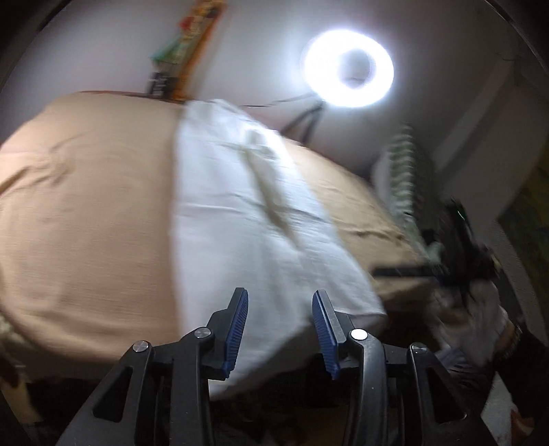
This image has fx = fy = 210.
<question>From the white garment at pixel x=247, y=220, how far is the spot at pixel x=323, y=239?
[a] 25.9cm [b] 13.5cm</question>
<answer>b</answer>
<question>From the spot at pixel x=283, y=307, how far is the spot at pixel x=293, y=206?
[a] 19.6cm [b] 10.6cm</question>
<answer>a</answer>
<question>From the spot at pixel x=109, y=199, how far is the spot at pixel x=237, y=313?
[a] 18.9cm [b] 63.3cm [c] 34.6cm</question>
<answer>a</answer>
